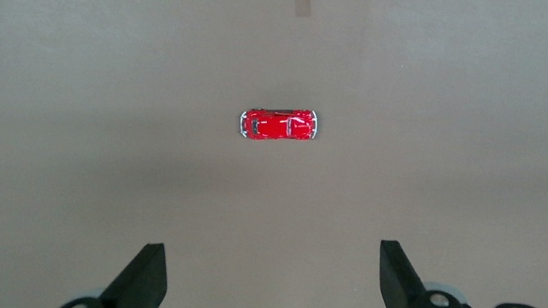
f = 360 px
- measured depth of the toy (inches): 21
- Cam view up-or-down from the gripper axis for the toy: up
